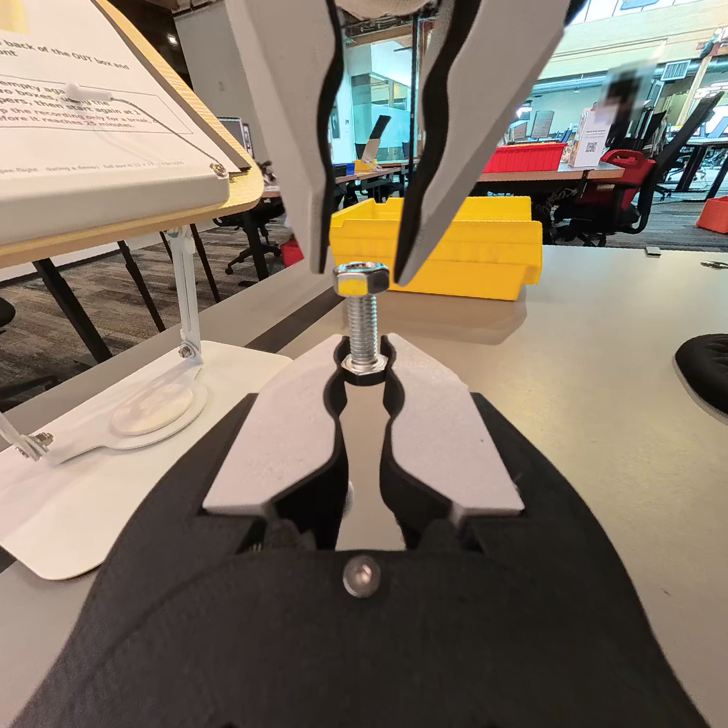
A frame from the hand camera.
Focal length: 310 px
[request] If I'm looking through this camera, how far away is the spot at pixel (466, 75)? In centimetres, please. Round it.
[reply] In camera coordinates, the spot at pixel (466, 75) has a depth of 7 centimetres.
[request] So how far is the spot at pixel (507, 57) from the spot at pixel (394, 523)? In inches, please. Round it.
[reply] The real-world distance between the spot at pixel (507, 57) and the spot at pixel (394, 523) is approximately 8 inches.
